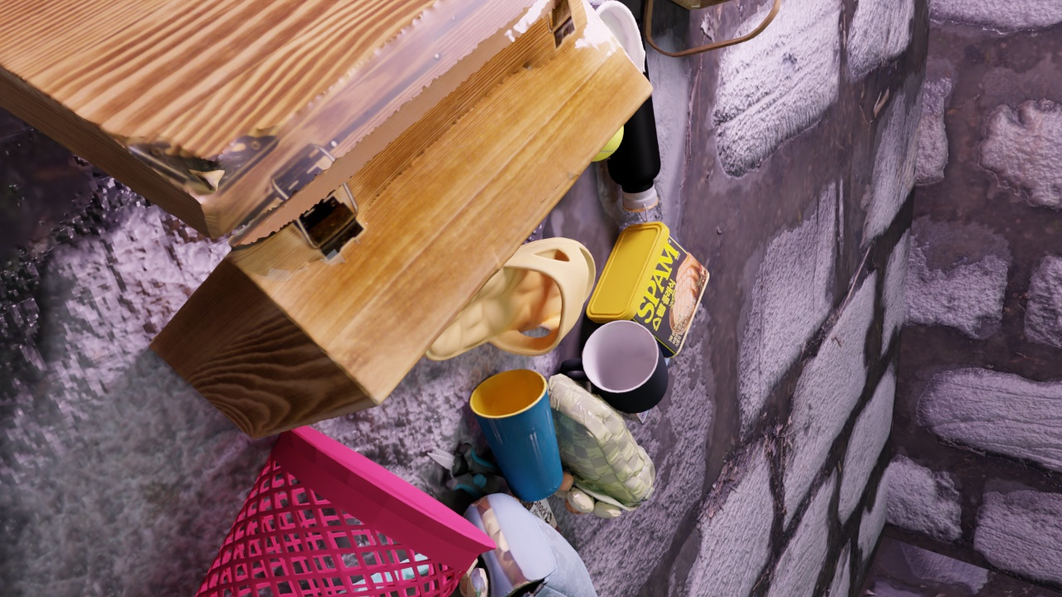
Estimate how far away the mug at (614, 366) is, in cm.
86.8
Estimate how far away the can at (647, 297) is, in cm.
92.4
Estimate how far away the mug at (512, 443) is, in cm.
77.5
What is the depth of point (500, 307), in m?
0.696
